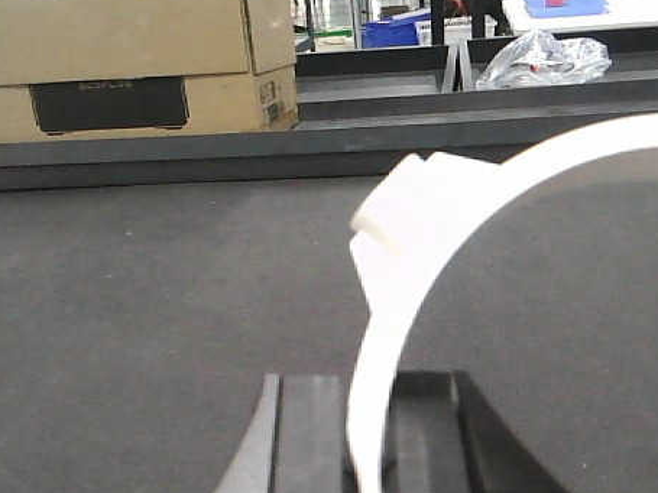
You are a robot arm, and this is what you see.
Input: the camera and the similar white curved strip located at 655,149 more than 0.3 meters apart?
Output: no
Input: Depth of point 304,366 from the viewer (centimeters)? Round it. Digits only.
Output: 64
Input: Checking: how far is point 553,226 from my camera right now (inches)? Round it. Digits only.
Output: 33
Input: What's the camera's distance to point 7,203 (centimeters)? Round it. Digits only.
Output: 111
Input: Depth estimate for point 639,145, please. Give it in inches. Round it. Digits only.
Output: 5
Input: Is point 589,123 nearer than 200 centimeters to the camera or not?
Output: yes
